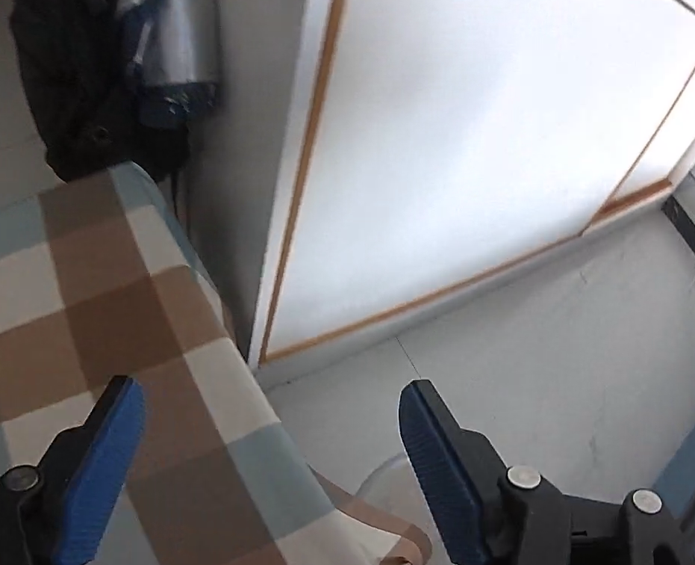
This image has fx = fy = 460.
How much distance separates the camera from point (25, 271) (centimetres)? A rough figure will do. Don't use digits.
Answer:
Twenty-seven centimetres.
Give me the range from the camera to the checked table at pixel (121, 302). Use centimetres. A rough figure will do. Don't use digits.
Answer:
Twenty-eight centimetres.
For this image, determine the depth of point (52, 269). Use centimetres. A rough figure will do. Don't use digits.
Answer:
Twenty-eight centimetres.
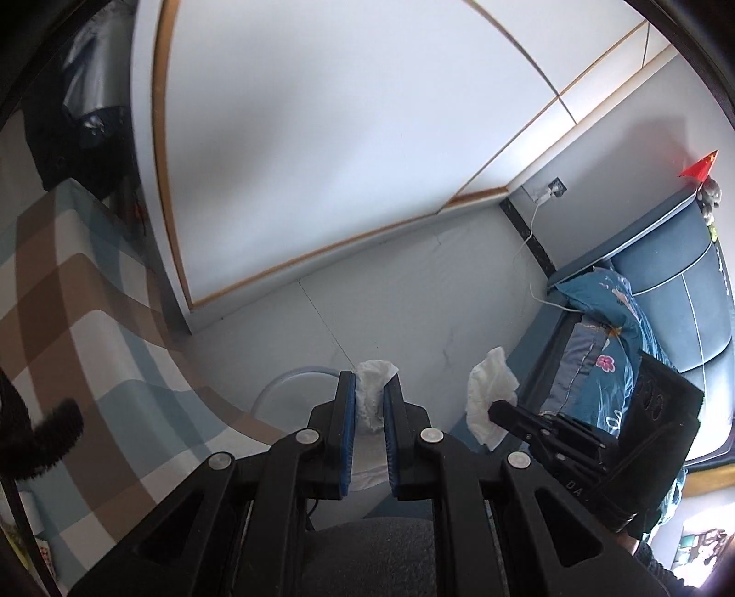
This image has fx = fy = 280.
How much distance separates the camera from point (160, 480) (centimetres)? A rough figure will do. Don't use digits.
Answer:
Twelve centimetres.
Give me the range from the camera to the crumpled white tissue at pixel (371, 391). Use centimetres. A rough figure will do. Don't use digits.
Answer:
Eleven centimetres.
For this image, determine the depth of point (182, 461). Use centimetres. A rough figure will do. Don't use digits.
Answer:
Fourteen centimetres.
